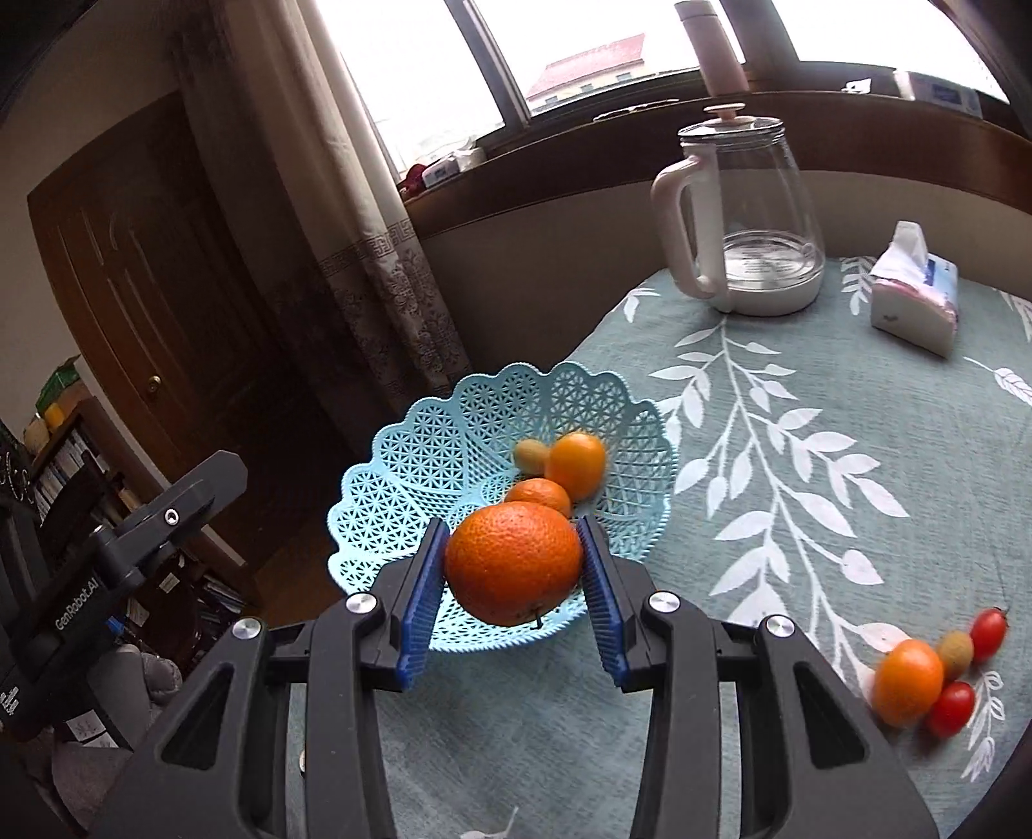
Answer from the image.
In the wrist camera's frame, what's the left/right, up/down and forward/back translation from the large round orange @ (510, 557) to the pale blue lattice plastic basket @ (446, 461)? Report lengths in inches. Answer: left 2.1, up 0.2, forward 8.5
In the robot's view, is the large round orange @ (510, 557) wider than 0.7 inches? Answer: Yes
